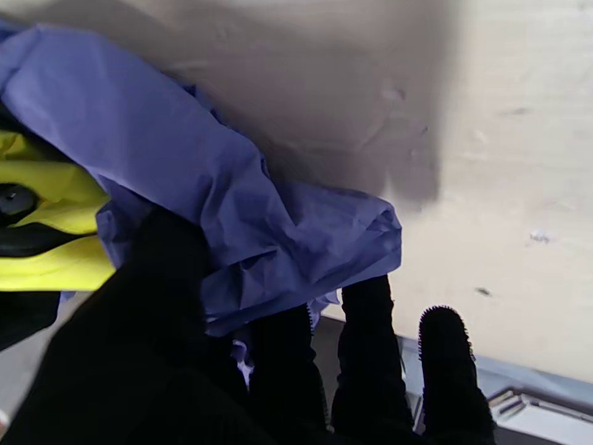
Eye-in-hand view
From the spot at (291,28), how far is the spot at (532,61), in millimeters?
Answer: 69 millimeters
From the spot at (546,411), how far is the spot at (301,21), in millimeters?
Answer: 551 millimeters
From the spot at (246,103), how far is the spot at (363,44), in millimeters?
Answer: 61 millimeters
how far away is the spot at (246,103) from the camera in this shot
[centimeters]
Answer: 14.6 centimeters
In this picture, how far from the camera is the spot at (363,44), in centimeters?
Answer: 10.1 centimeters
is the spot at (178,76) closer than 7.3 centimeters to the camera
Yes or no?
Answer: no
